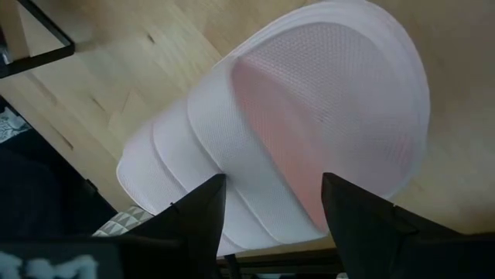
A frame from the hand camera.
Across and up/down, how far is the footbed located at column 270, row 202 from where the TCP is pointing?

0.0 centimetres to the left, then 1.4 centimetres down

